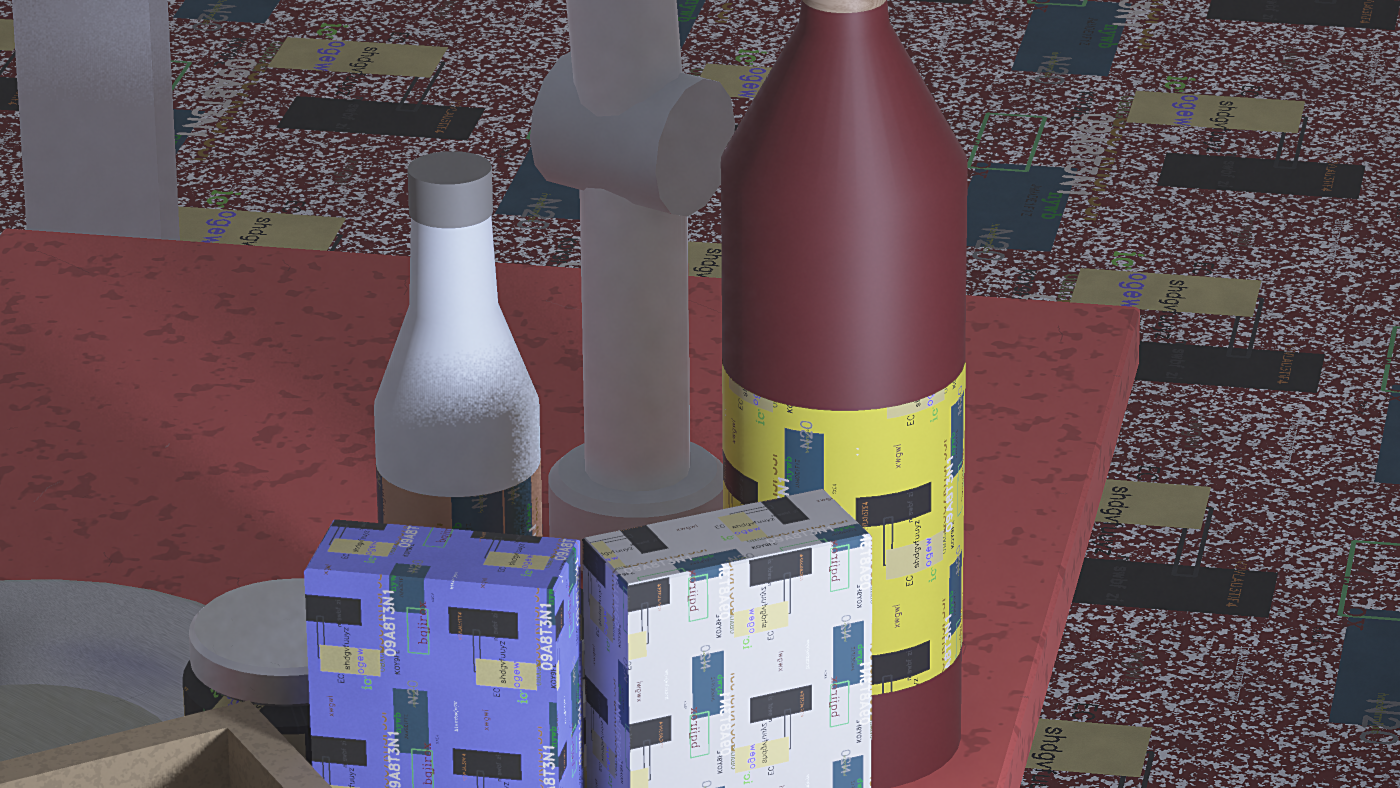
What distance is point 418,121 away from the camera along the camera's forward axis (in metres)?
4.286

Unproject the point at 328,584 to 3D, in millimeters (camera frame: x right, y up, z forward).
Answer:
(-120, -62, 1904)

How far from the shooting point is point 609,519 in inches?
90.06

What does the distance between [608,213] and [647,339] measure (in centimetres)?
5.4

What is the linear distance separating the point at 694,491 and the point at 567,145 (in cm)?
15.3

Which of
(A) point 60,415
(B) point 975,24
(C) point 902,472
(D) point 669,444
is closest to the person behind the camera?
(C) point 902,472

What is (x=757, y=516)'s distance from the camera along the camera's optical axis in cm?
194.8

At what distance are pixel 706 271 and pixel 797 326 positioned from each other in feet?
6.462

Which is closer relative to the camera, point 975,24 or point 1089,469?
point 1089,469

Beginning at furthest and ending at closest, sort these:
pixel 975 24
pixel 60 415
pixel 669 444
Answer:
pixel 975 24 > pixel 60 415 > pixel 669 444

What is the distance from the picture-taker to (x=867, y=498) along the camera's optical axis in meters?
2.099

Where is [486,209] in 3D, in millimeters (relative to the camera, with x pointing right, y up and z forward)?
(-76, 66, 2091)

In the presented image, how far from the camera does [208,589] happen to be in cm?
230.1

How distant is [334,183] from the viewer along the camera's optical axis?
13.730 feet

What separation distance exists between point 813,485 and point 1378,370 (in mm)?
1837

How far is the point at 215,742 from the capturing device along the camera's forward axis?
1950 millimetres

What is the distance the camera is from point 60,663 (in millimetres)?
2230

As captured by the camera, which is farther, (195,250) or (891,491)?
(195,250)

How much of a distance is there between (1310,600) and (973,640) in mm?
1363

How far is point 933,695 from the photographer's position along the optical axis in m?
2.150

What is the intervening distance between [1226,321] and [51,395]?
1.625 meters

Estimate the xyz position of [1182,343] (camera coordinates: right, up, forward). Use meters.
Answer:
(0.323, 0.034, 3.930)
